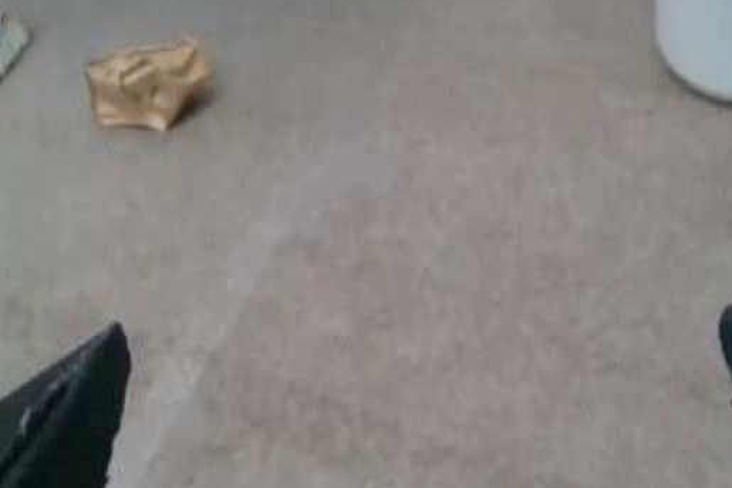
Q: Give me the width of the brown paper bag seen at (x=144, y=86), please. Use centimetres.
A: The brown paper bag seen at (x=144, y=86): about 10.6 cm.
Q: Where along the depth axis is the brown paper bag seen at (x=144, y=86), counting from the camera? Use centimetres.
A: Approximately 90.3 cm.
